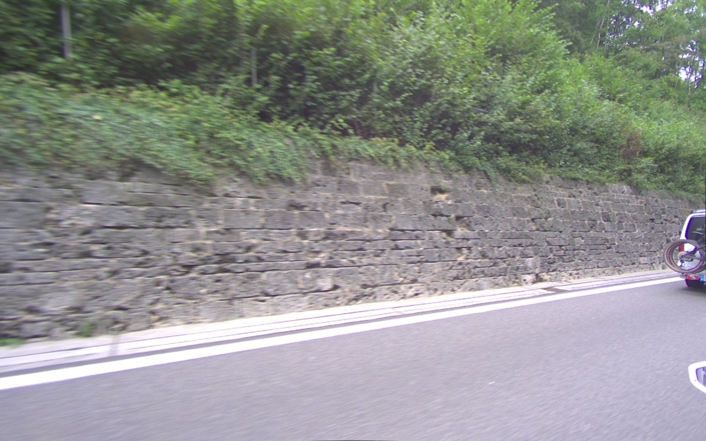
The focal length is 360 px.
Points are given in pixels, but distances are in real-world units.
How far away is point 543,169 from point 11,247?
11.3m

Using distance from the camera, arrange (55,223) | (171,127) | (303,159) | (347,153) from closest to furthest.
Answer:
(55,223), (171,127), (303,159), (347,153)

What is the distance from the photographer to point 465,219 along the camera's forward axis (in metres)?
8.20

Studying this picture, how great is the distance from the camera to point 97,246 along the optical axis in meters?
4.61

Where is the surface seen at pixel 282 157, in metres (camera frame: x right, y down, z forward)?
(-1.24, -1.07, 6.16)

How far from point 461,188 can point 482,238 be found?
1.22 meters

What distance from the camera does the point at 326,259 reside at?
20.3 ft

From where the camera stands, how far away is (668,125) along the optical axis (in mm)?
15639

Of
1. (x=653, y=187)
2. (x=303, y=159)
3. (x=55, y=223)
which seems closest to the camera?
(x=55, y=223)

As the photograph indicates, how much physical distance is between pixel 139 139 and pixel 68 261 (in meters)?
1.78

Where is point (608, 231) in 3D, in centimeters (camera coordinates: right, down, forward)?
(796, 26, 1140)

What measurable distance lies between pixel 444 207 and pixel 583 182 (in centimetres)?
628

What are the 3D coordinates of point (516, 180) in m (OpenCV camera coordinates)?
(4.28, -1.10, 9.62)

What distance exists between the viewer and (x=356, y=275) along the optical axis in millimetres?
6451

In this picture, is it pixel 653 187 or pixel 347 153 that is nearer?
pixel 347 153

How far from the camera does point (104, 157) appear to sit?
4910 millimetres

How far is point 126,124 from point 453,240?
6.24 m

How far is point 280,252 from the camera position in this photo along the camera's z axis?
5820 millimetres

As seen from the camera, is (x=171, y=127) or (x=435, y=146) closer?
(x=171, y=127)

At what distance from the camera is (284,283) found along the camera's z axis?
5744 millimetres

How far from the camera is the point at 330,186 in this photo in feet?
21.7

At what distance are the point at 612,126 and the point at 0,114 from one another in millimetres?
15667

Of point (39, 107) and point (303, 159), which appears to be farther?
point (303, 159)
